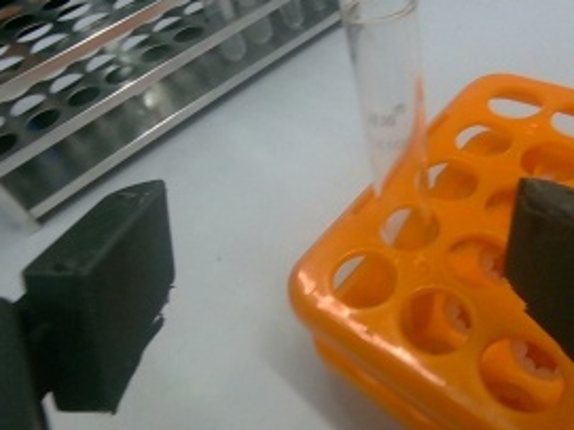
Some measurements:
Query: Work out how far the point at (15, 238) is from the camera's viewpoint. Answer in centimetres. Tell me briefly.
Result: Measured from the camera, the point at (15, 238) is 25.0 cm away.
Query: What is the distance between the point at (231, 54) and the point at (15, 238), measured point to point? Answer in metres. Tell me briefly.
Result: As the crow flies, the point at (231, 54) to the point at (15, 238) is 0.159 m.
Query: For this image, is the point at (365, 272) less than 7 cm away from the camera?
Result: No.
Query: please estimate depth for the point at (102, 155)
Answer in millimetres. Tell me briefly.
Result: The camera is separated from the point at (102, 155) by 255 mm.
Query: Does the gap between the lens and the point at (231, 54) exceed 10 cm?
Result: Yes.
